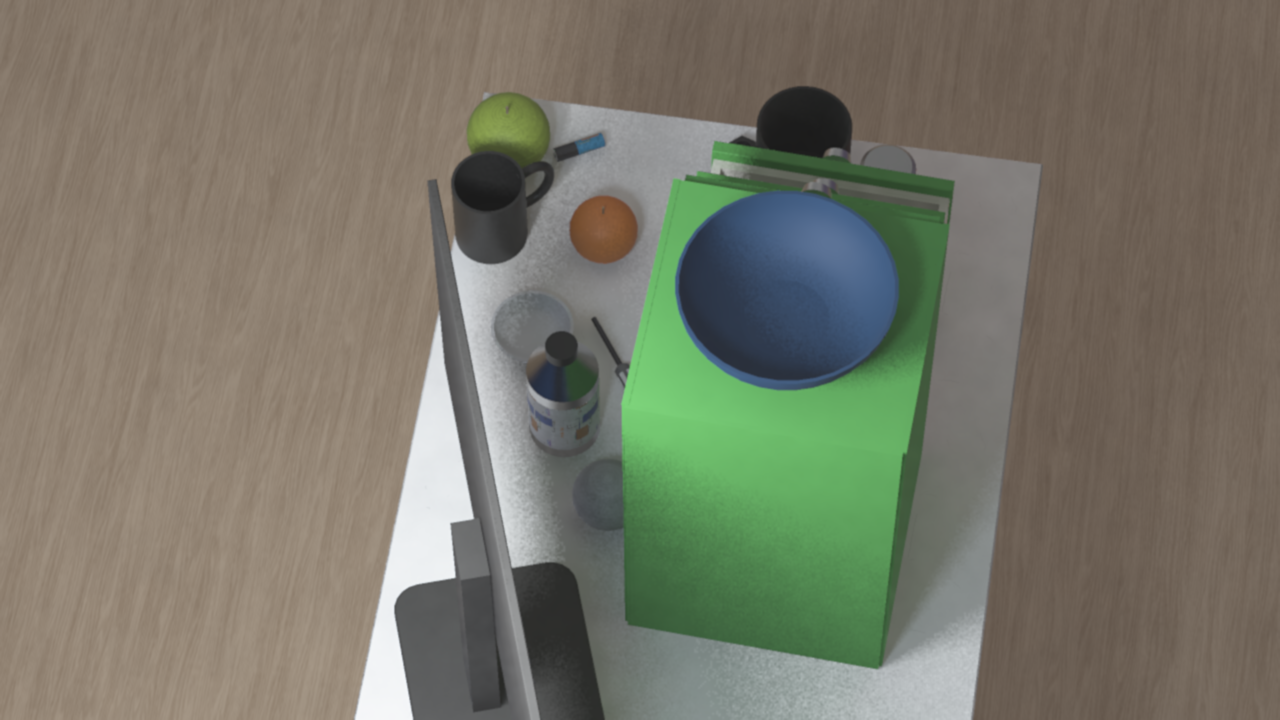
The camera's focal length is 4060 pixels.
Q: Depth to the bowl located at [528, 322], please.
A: 12.7 ft
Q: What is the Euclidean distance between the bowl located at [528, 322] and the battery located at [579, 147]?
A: 0.6 ft
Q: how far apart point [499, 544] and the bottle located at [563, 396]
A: 1.6 ft
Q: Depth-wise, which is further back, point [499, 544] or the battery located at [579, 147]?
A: the battery located at [579, 147]
